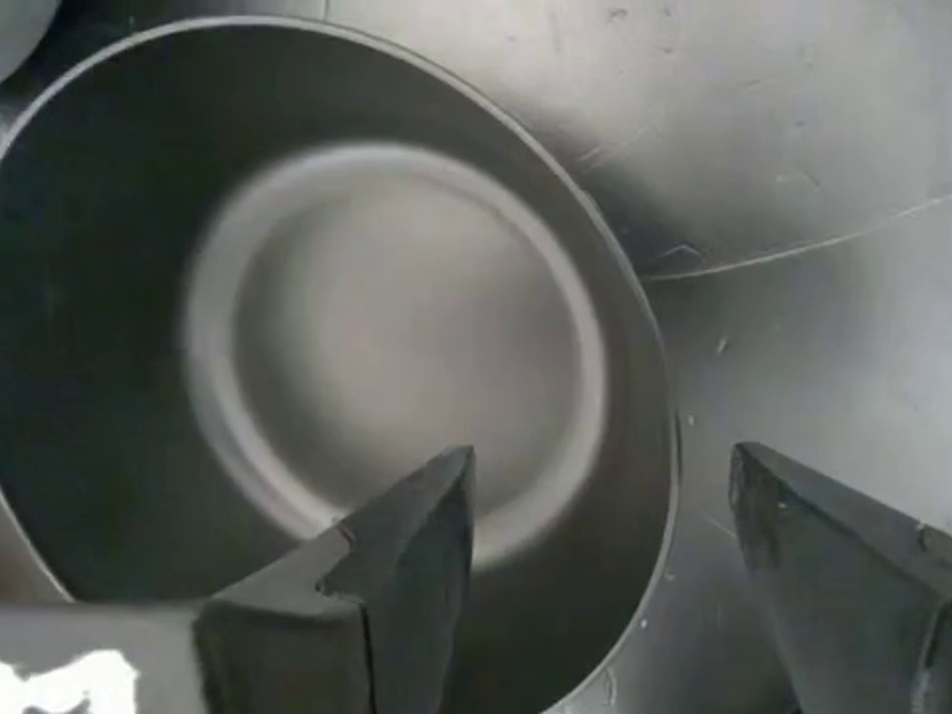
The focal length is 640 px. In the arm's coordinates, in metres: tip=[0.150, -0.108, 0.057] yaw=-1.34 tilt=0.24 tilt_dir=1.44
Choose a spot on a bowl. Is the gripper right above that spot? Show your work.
Bowl: at (302, 286)
Spot straight below the gripper: (635, 361)
Offset right in the image ~ -0.103 m
Offset up in the image ~ 0.016 m
Image right, in the arm's axes = (cos(yaw), sin(yaw)) = (cos(-1.34), sin(-1.34)) = (0.229, -0.973)
Image up, in the arm's axes = (-sin(yaw), cos(yaw)) = (0.973, 0.229)
Move = offset right * image right + offset up * image up = -0.103 * (0.229, -0.973) + 0.016 * (0.973, 0.229) = (-0.008, 0.104) m
New position = tip + move = (0.150, -0.108) + (-0.008, 0.104) = (0.142, -0.004) m
Distance to move = sqrt((-0.008)**2 + 0.104**2) = 0.104 m
Lined up (within 0.02 m)? 0.104 >= 0.02, so no
